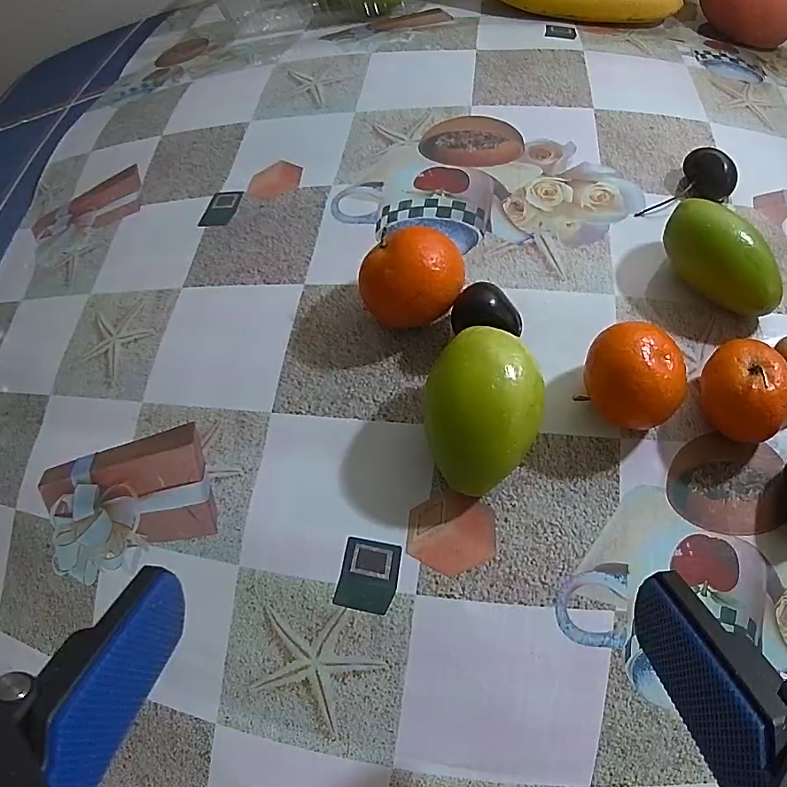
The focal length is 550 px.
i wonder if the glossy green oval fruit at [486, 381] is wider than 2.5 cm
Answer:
yes
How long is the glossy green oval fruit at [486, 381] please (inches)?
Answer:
around 2.1 in
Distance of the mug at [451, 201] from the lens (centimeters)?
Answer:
About 24.0 cm from the camera.
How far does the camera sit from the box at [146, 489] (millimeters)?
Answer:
Depth: 209 mm.
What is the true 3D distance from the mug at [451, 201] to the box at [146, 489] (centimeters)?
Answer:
Roughly 18.6 cm.
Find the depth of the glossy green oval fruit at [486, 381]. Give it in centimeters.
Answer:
Estimated at 16.5 cm.
